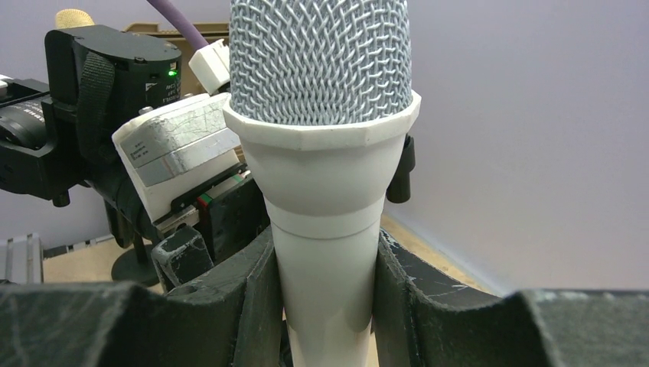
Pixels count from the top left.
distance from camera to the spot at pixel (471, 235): 70.9cm.
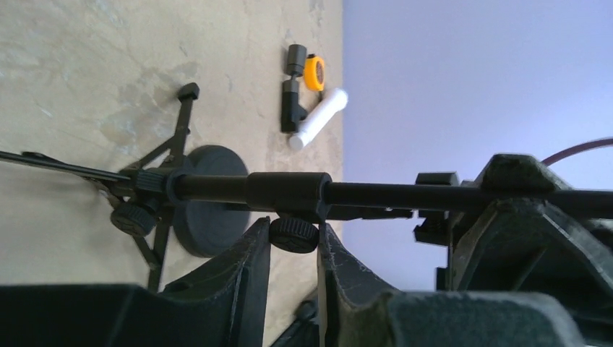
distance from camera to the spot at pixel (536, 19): 65.8cm.
